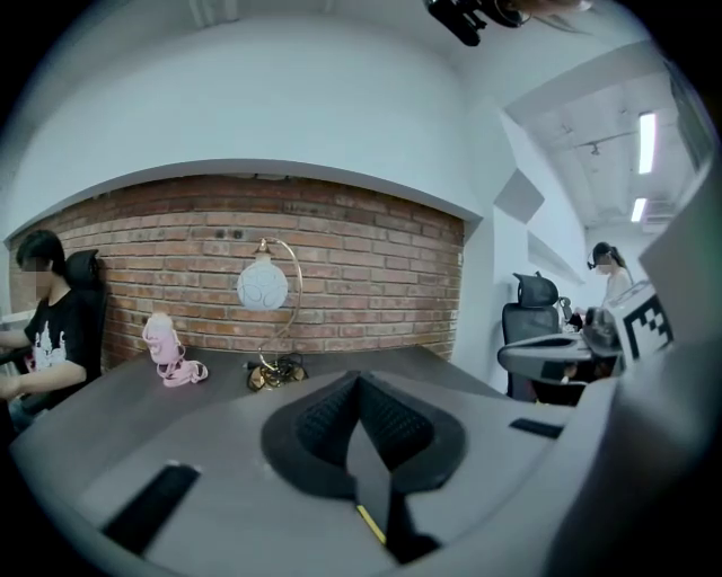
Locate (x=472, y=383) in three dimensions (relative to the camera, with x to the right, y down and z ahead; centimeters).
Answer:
(36.7, 30.4, 44.6)

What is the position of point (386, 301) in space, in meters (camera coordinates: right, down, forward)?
(0.121, 0.051, 0.719)

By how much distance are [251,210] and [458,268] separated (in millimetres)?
997

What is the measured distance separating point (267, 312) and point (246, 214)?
1.222 feet

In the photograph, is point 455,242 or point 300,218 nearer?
point 300,218

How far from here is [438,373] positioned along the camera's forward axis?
52.2cm

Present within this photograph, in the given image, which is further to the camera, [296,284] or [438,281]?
[438,281]

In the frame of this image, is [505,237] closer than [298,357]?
No

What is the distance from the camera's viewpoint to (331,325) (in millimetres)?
656

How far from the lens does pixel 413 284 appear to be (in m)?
0.754

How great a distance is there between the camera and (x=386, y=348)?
0.728 meters

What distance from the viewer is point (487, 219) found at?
678 millimetres

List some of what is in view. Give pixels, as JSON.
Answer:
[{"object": "knife", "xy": [371, 525]}]

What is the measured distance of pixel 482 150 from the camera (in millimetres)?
626

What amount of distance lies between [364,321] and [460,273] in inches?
23.38

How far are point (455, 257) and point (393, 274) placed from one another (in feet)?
1.286

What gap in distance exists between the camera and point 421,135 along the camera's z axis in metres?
0.560

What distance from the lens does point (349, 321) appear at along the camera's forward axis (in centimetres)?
67.7
